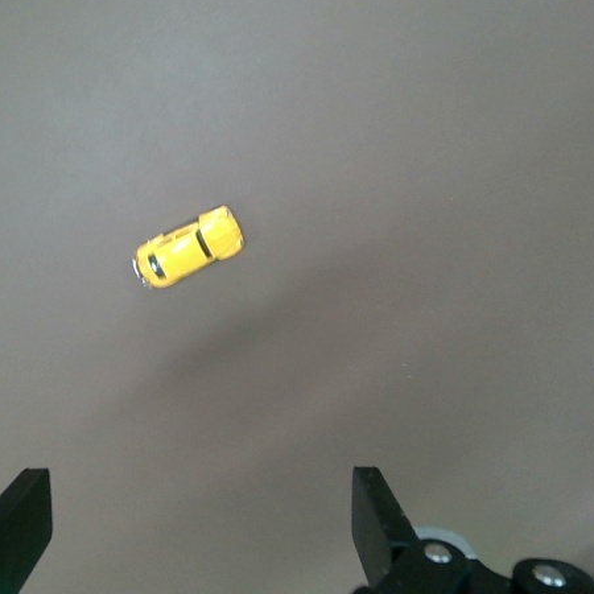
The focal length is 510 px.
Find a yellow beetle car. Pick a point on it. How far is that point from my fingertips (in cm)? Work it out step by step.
Where the fingertips would meet: at (202, 476), depth ≈ 16.4 cm
Yellow beetle car: at (182, 251), depth ≈ 48.7 cm
Forward = object depth - fingertip depth = 48.7 - 16.4 = 32.3 cm
Right of the fingertips ≈ -3.9 cm
Down from the fingertips ≈ -9.2 cm
Distance = sqrt(forward^2 + right^2 + down^2) = sqrt(32.3^2 + (-3.9)^2 + (-9.2)^2) = 33.8 cm
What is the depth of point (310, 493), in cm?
57.8
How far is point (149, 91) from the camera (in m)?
0.481
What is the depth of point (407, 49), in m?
0.492
